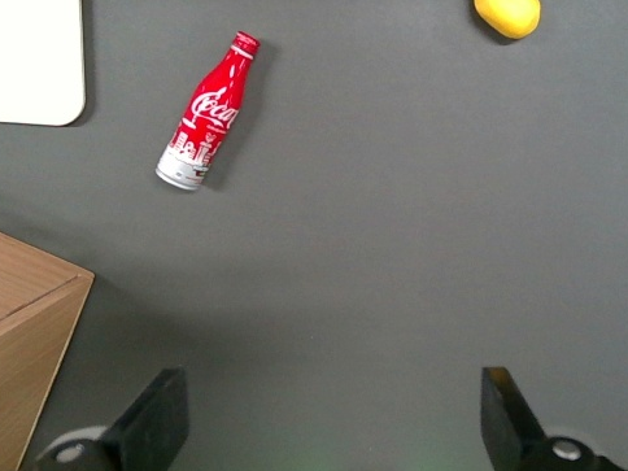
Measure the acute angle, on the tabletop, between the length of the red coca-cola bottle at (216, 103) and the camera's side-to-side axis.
60 degrees

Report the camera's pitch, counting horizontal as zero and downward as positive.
75 degrees

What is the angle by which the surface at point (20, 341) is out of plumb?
2 degrees

